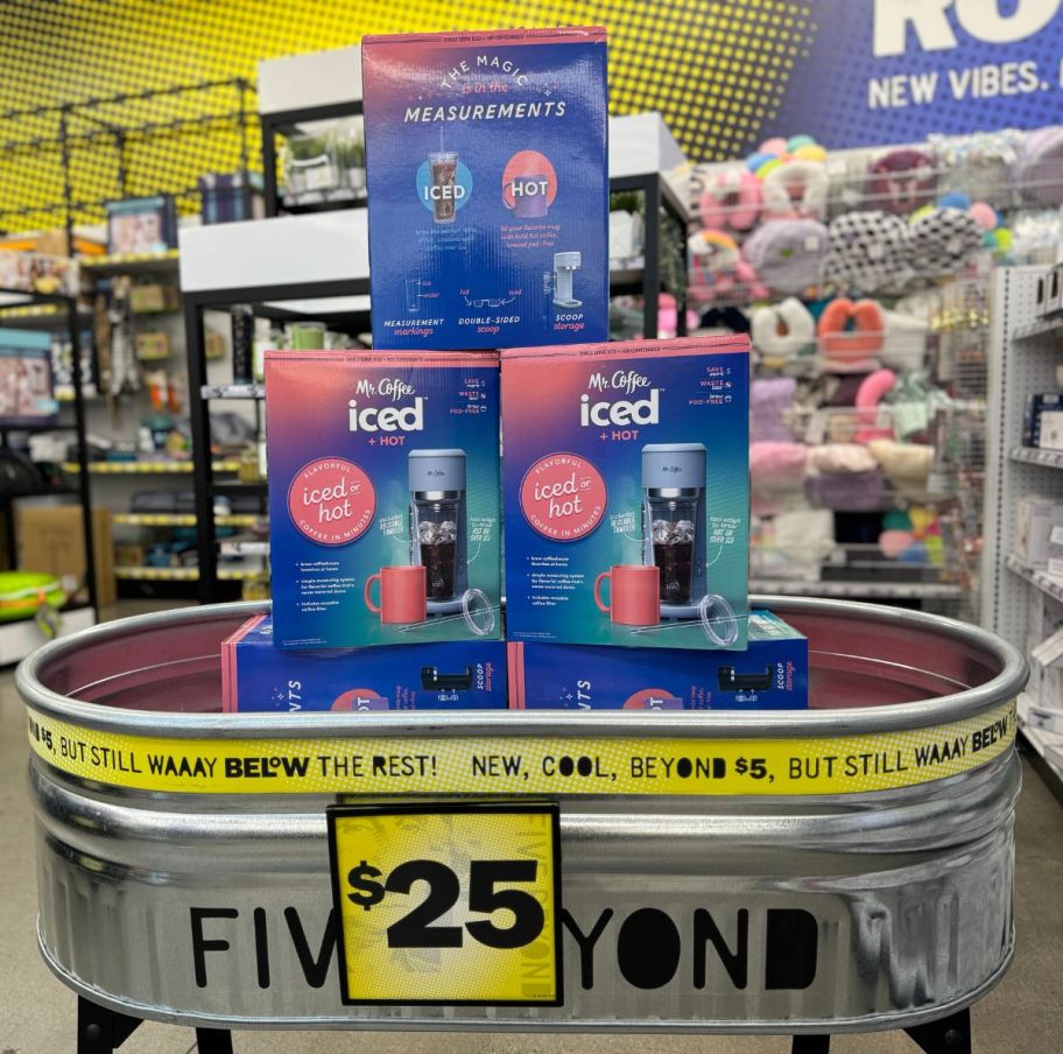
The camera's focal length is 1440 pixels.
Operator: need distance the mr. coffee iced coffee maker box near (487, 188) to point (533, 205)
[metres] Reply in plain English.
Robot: ~0.05 metres
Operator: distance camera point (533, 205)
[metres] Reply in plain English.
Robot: Somewhere near 1.52 metres.
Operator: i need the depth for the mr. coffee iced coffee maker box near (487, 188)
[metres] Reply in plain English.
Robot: Estimated at 1.52 metres.
